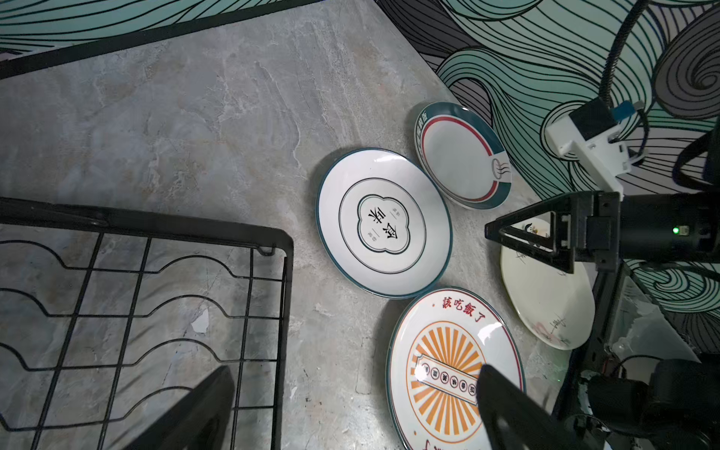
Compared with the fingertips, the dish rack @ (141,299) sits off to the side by 195 millimetres to the left.
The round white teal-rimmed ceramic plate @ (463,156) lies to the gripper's right.
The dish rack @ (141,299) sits 230 millimetres from the camera.
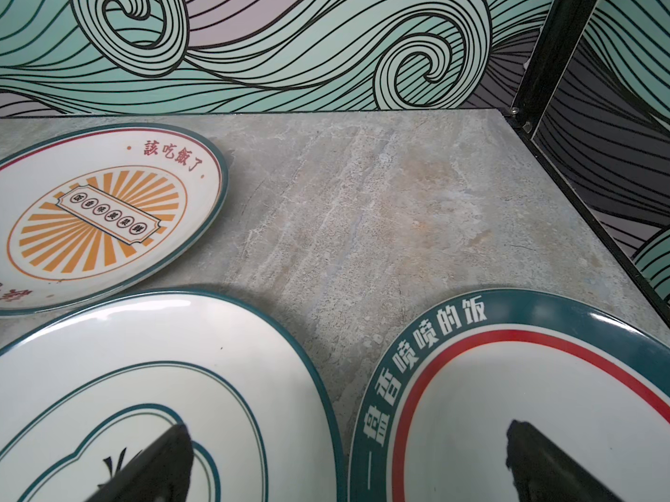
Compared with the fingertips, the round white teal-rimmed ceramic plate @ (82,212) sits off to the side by 216 millimetres to the left.
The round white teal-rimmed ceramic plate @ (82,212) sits 259 millimetres from the camera.
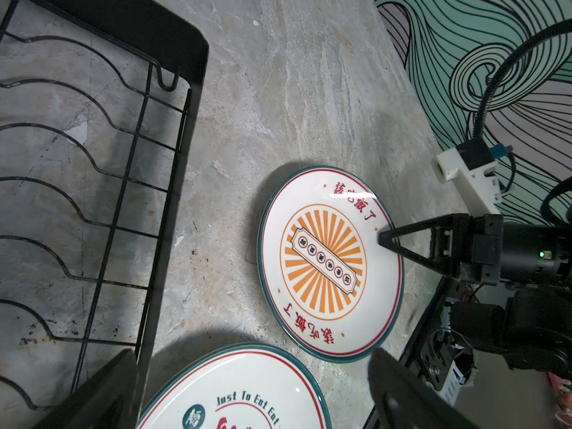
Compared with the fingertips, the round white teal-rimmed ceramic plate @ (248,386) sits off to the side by 3 millimetres to the left.
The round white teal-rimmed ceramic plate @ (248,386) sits 217 millimetres from the camera.
